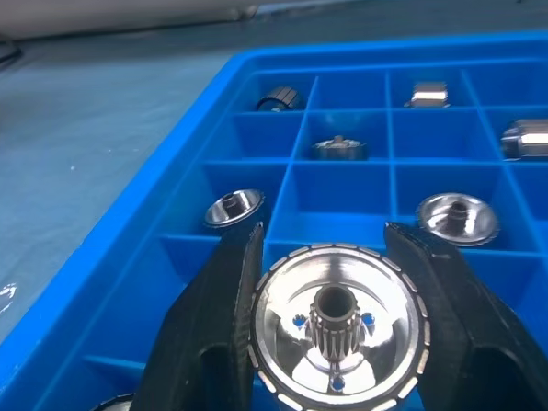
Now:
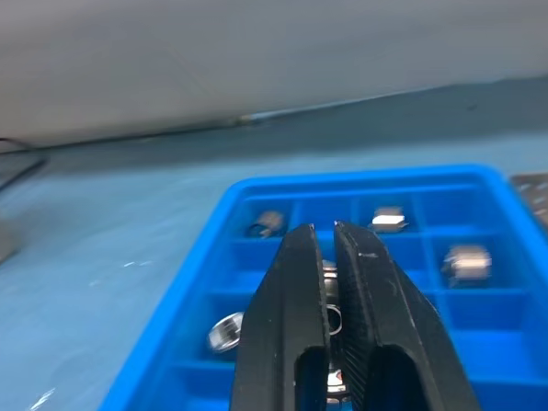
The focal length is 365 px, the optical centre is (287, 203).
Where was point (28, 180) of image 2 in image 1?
[4, 70]
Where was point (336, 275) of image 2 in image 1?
on the gripper
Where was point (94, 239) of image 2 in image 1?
[76, 125]
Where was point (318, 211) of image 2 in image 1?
[342, 88]
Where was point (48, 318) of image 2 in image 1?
[20, 201]
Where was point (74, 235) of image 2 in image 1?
[53, 122]
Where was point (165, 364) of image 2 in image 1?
[151, 232]
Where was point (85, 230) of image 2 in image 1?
[66, 117]
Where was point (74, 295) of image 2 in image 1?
[52, 179]
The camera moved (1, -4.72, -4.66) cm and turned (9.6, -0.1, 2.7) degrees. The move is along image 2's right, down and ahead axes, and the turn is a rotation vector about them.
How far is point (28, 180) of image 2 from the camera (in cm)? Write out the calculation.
Match in image 1: (4, 70)
Lens distortion: too large to triangulate
Estimated depth ≈ 59.0 cm
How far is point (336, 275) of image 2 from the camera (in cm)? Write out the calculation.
Match in image 1: it moves with the camera, so can't triangulate
Estimated depth ≈ 8.7 cm
